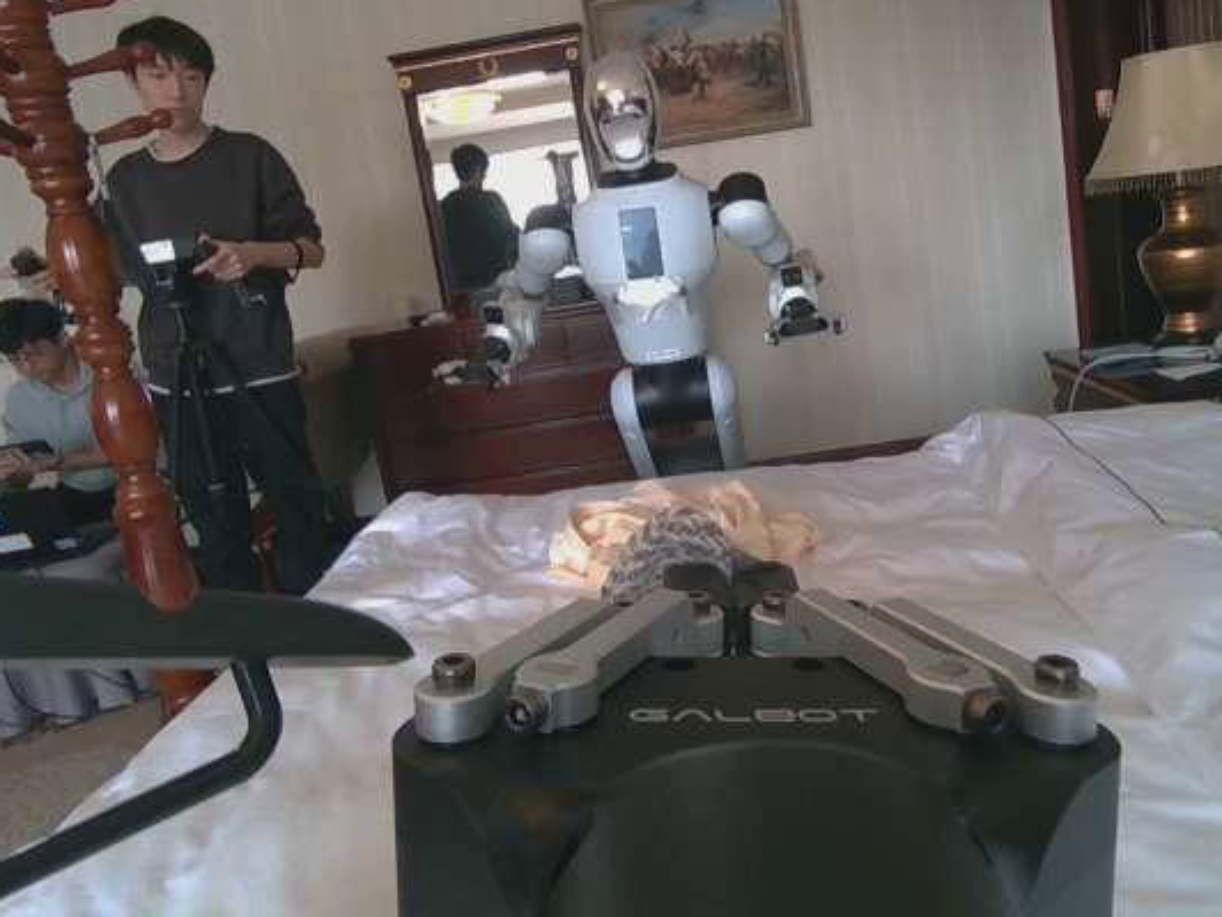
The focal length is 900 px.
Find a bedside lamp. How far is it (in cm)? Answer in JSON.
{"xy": [1181, 118], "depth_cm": 212.3}
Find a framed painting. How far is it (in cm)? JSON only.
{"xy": [717, 37], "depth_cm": 346.0}
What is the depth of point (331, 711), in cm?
100.1
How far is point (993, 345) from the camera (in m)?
3.634
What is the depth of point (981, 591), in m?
1.078
